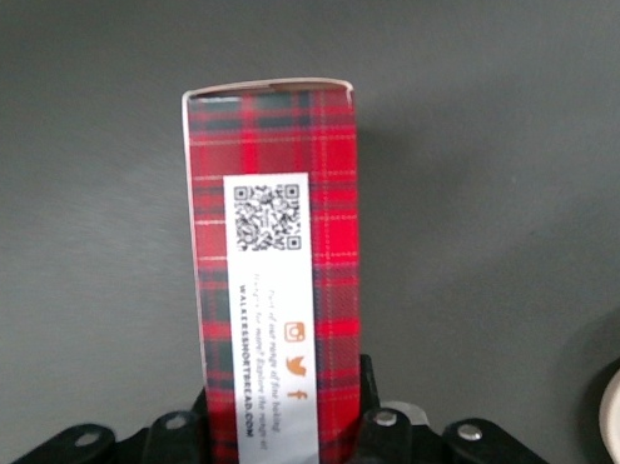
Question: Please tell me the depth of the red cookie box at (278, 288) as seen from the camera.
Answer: Approximately 11 centimetres.

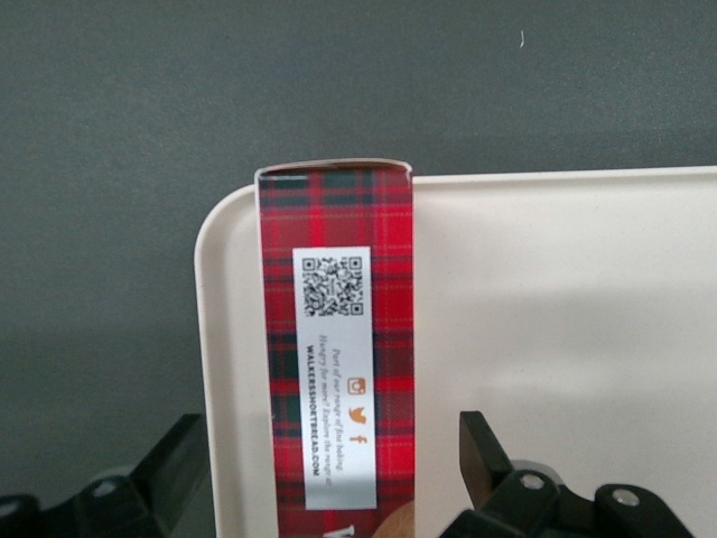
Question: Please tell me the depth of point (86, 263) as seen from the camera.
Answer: Approximately 20 centimetres.

